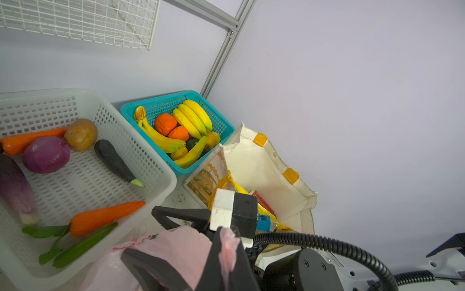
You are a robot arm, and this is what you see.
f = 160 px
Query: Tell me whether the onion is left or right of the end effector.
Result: left
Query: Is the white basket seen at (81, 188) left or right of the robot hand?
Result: left
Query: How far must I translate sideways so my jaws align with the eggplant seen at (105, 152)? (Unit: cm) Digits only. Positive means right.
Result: -30.5
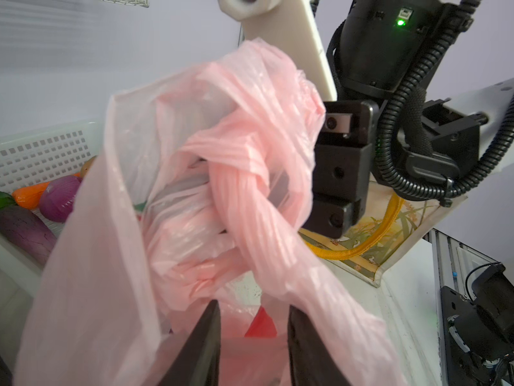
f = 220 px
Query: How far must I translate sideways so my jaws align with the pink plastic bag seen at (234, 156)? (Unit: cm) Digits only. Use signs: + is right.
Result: -0.6
